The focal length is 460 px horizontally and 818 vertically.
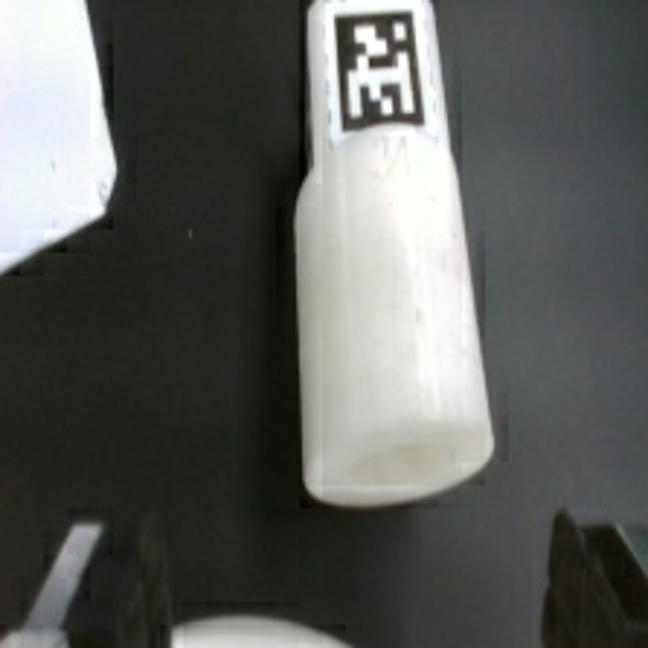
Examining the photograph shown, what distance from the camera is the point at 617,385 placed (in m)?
0.14

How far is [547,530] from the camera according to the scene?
13.3 cm

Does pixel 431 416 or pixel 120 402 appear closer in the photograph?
pixel 431 416

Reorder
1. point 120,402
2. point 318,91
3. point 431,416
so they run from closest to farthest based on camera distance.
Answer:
point 431,416 < point 318,91 < point 120,402

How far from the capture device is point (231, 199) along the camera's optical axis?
0.14m

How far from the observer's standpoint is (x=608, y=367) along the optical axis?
0.14m

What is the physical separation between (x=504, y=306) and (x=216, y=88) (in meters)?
0.10

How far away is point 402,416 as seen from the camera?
8.8 cm

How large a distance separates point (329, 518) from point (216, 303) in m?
0.05

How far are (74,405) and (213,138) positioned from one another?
0.06 meters

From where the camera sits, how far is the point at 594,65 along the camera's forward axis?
15.5 centimetres

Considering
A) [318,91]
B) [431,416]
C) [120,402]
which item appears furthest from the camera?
[120,402]

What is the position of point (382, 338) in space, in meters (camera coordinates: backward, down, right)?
(-0.092, 0.002, 0.012)

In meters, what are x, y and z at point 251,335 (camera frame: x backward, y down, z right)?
(-0.136, 0.002, -0.022)

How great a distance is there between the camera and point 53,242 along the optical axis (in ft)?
0.45

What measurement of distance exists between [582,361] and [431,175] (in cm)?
7.3

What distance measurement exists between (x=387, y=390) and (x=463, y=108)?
0.274ft

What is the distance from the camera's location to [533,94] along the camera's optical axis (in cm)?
15.2

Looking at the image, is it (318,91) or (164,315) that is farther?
(164,315)

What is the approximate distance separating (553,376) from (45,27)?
168mm

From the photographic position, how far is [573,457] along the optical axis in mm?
137

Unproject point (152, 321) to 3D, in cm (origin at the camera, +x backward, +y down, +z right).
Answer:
(-13.5, 0.0, -5.0)

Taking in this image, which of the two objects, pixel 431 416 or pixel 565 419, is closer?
pixel 431 416
